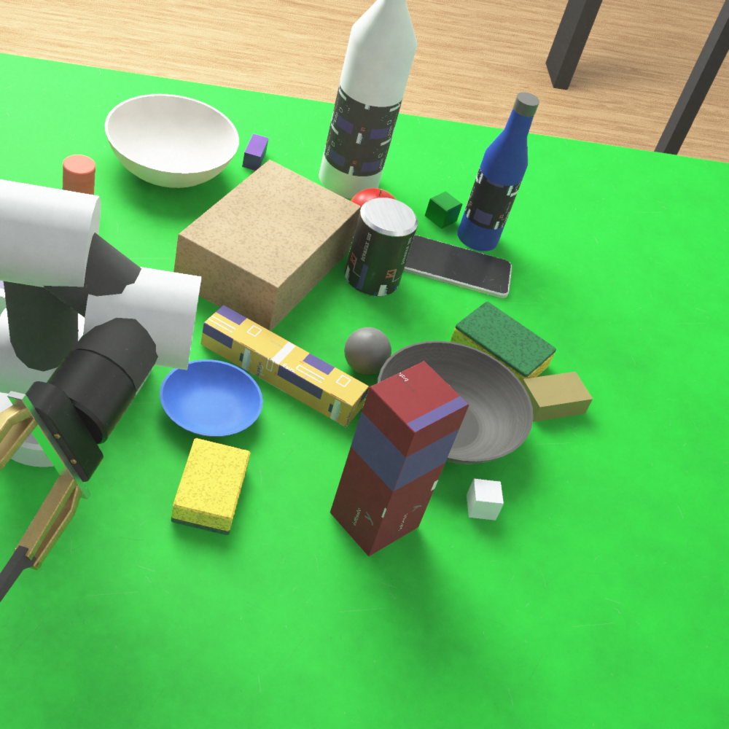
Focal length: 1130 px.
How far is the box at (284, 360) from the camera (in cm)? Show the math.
Physical size ~ 5.3 cm
Edges: (271, 384), (294, 344)
Size in pixels = sqrt((294 - 271)**2 + (384 - 344)**2) = 46 px
Depth = focal length * physical size / size in pixels = 1130 * 5.3 / 46 = 130.2 cm
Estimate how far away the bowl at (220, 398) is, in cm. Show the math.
Physical size ~ 11.2 cm
Edges: (160, 398), (262, 398)
Size in pixels = 262 - 160 = 102 px
Depth = focal length * physical size / size in pixels = 1130 * 11.2 / 102 = 124.1 cm
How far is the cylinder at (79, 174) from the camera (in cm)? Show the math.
Physical size ~ 3.9 cm
Edges: (63, 173), (95, 175)
Size in pixels = sqrt((95 - 63)**2 + (175 - 173)**2) = 32 px
Depth = focal length * physical size / size in pixels = 1130 * 3.9 / 32 = 137.7 cm
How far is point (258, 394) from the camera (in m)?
1.274
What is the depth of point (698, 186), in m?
1.819
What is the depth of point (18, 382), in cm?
109.5
